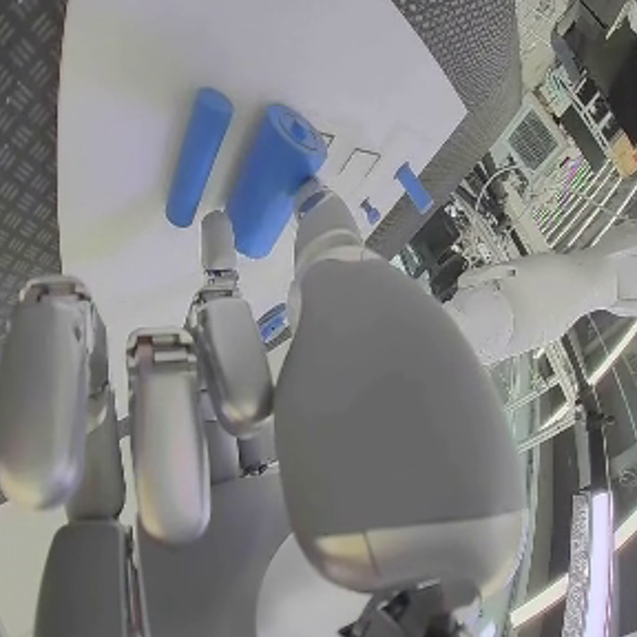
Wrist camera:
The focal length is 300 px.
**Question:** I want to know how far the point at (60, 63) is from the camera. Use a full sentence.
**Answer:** The depth of the point at (60, 63) is 5.3 centimetres.

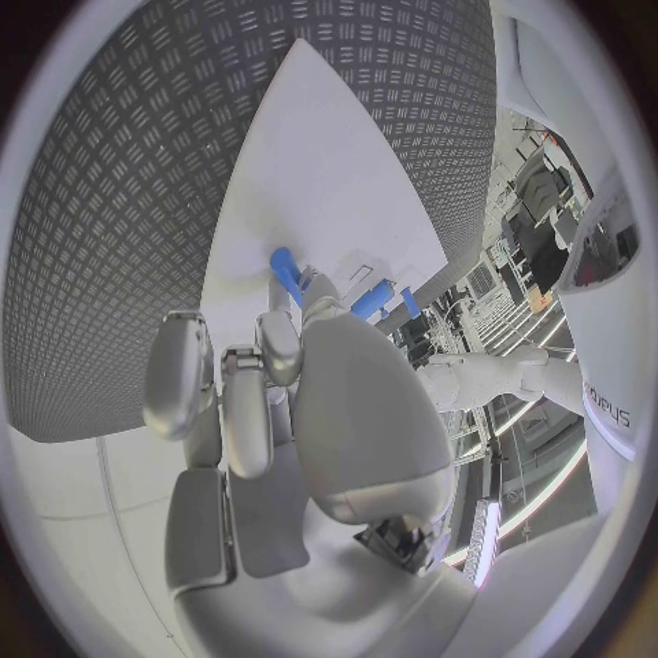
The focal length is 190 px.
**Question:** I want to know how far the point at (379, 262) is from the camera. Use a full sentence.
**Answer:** The depth of the point at (379, 262) is 18.5 centimetres.

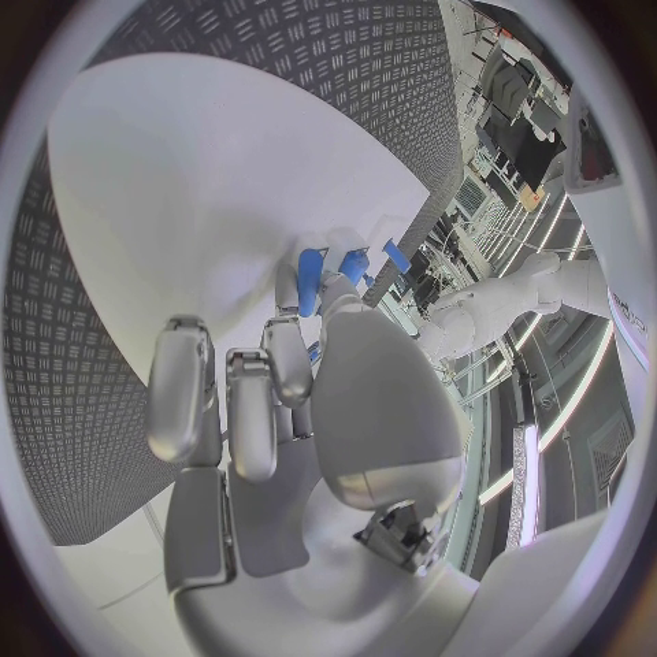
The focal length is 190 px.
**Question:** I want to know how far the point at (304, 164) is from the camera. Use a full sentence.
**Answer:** The depth of the point at (304, 164) is 7.8 centimetres.

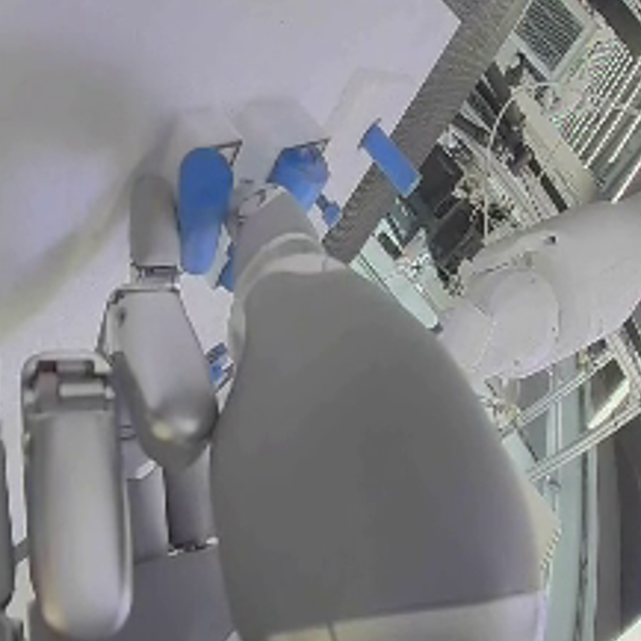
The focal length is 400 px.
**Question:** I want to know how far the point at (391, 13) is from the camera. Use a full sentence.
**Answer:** The depth of the point at (391, 13) is 17.9 centimetres.

